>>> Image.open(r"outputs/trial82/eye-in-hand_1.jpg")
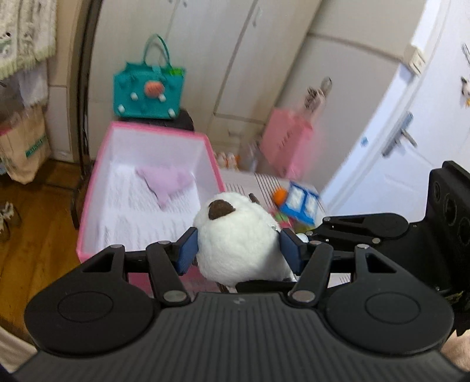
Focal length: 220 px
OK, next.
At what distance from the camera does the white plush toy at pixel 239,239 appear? 13.9 cm
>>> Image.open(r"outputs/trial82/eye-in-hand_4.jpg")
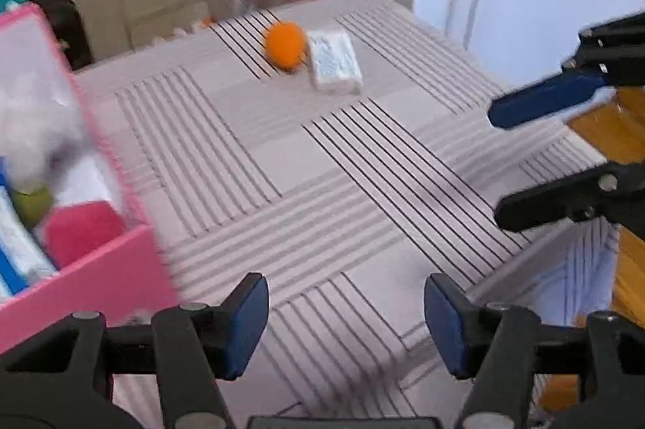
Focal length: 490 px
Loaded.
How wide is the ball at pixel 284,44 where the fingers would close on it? 4.2 cm
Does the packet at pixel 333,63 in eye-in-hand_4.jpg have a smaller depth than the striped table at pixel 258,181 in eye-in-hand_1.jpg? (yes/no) yes
